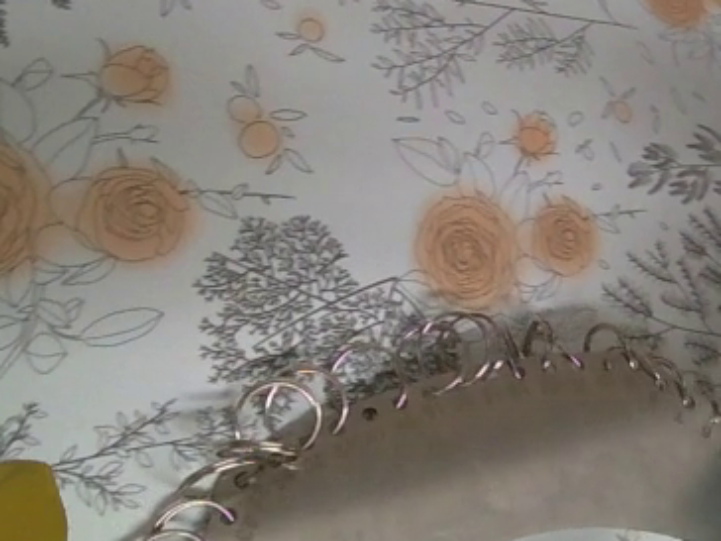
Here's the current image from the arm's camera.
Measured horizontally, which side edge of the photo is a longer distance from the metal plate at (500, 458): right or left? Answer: left
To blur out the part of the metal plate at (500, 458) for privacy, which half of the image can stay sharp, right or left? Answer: left
